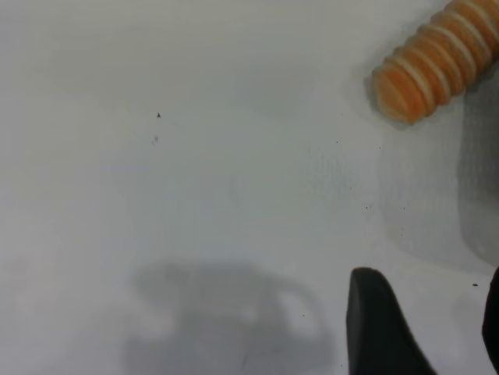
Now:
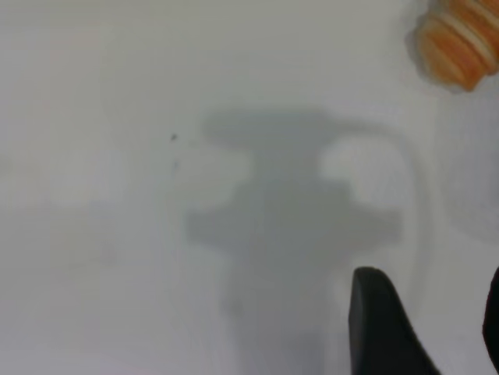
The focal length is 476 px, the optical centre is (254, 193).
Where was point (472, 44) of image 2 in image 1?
[417, 83]
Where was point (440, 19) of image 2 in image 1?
[395, 62]
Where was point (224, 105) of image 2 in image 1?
[207, 100]
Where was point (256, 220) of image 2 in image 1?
[215, 203]
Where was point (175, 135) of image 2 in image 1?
[159, 115]
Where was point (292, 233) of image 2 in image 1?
[246, 220]
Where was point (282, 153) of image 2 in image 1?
[250, 149]
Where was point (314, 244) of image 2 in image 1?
[263, 234]
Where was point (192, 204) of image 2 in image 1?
[159, 177]
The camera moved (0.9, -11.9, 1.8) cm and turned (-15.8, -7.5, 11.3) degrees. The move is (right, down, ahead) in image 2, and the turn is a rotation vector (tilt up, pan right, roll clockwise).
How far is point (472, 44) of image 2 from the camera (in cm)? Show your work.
Same point in image 1: (417, 83)
Lens distortion: small
With the camera's turn undone = (417, 83) rotated by (15.8, 7.5, -11.3) degrees = (472, -124)
Parallax in y = -124 - 44 = -168 px
Pixels from centre = -124 - 193 = -317 px
Depth = (focal length · move down - pixels from centre · move ahead) / parallax = (476 · (-11.9) - (-317) · 1.8) / (-168) = (-5664.4 - (-570.6)) / (-168) = -5093.8 / (-168) = 30.3 cm
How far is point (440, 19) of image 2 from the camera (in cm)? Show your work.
Same point in image 1: (395, 62)
Lens distortion: small
With the camera's turn undone = (395, 62) rotated by (15.8, 7.5, -11.3) degrees = (442, -145)
Parallax in y = -145 - 19 = -164 px
Pixels from centre = -145 - 193 = -338 px
Depth = (focal length · move down - pixels from centre · move ahead) / parallax = (476 · (-11.9) - (-338) · 1.8) / (-164) = (-5664.4 - (-608.4)) / (-164) = -5056 / (-164) = 30.8 cm
